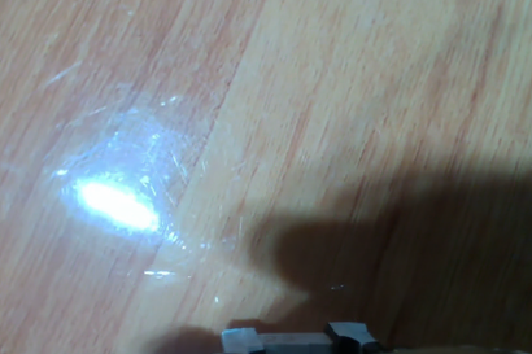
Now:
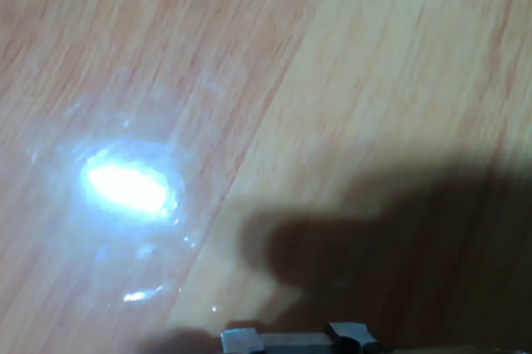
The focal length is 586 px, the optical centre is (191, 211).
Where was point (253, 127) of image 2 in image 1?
[256, 10]
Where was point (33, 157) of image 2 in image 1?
[42, 50]
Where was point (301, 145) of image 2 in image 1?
[304, 25]
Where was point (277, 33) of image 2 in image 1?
out of view
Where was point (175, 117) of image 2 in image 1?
[179, 4]
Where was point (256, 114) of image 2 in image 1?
out of view
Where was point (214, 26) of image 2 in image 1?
out of view
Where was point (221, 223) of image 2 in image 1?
[229, 106]
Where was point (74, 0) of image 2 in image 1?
out of view
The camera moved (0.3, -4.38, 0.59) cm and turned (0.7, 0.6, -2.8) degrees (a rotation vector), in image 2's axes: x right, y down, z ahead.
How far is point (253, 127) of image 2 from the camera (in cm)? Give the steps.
Same point in image 1: (256, 10)
Lens distortion: small
With the camera's turn undone = (256, 10) rotated by (-0.7, -0.6, 2.8) degrees = (259, 21)
Shift in y = 21 - 127 = -106 px
Pixels from centre = 21 - 211 = -190 px
Depth = (focal length * move down - pixels from centre * move ahead) / shift = (586 * (-4.38) - (-190) * 0.59) / (-106) = (-2566.68 - (-112.1)) / (-106) = -2454.58 / (-106) = 23.2 cm
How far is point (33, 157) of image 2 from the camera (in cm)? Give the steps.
Same point in image 1: (42, 50)
Lens distortion: small
With the camera's turn undone = (42, 50) rotated by (-0.7, -0.6, 2.8) degrees = (44, 50)
Shift in y = 50 - 157 = -107 px
Pixels from centre = 50 - 211 = -161 px
Depth = (focal length * move down - pixels from centre * move ahead) / shift = (586 * (-4.38) - (-161) * 0.59) / (-107) = (-2566.68 - (-94.99)) / (-107) = -2471.69 / (-107) = 23.1 cm
